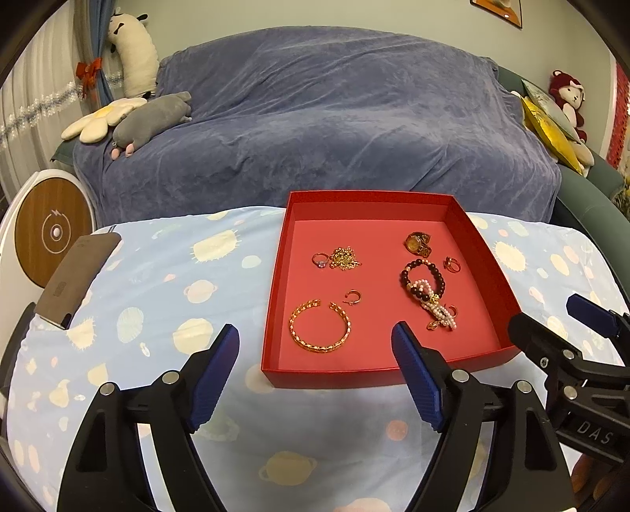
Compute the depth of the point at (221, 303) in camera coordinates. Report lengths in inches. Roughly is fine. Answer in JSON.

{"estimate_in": 10}

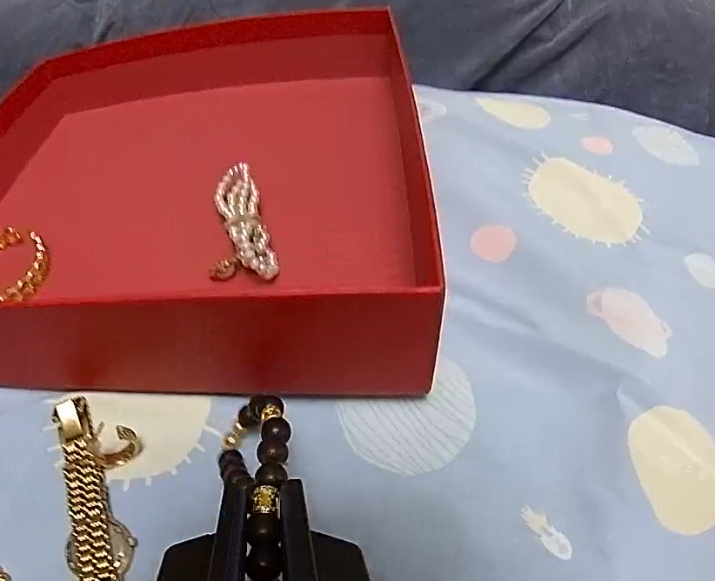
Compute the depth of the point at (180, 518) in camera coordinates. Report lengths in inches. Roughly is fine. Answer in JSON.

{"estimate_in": 6}

